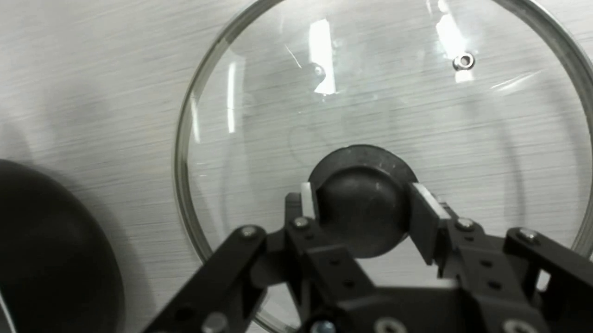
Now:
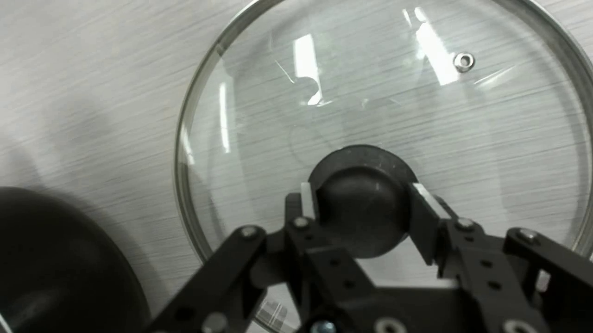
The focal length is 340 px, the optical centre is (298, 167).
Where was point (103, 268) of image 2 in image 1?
[89, 244]
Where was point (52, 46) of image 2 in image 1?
[61, 31]
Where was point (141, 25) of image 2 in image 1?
[152, 23]
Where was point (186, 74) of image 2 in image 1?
[190, 72]
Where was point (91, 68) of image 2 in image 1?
[98, 56]
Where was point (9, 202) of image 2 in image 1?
[2, 174]
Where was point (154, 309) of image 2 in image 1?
[130, 290]
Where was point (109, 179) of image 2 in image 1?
[101, 161]
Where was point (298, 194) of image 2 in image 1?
on the gripper
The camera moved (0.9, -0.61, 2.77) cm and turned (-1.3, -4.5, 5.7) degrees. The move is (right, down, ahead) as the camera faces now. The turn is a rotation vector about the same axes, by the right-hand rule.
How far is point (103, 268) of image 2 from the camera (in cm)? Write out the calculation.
In image 1: (89, 244)
Lens distortion: small
With the camera's turn undone = (89, 244) rotated by (1.3, 4.5, -5.7) degrees = (133, 251)
Disparity in x = 133 - 103 = 30 px
Pixels from centre = 133 - 298 = -165 px
Depth = (focal length × move right - pixels from centre × move ahead) / disparity = (340 × 0.9 - (-165) × 2.77) / 30 = (306 - (-457.05)) / 30 = 763.05 / 30 = 25.4 cm
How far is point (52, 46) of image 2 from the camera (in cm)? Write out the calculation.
In image 1: (61, 31)
Lens distortion: small
With the camera's turn undone = (61, 31) rotated by (1.3, 4.5, -5.7) degrees = (85, 51)
Disparity in x = 85 - 52 = 33 px
Pixels from centre = 85 - 298 = -213 px
Depth = (focal length × move right - pixels from centre × move ahead) / disparity = (340 × 0.9 - (-213) × 2.77) / 33 = (306 - (-590.01)) / 33 = 896.01 / 33 = 27.2 cm
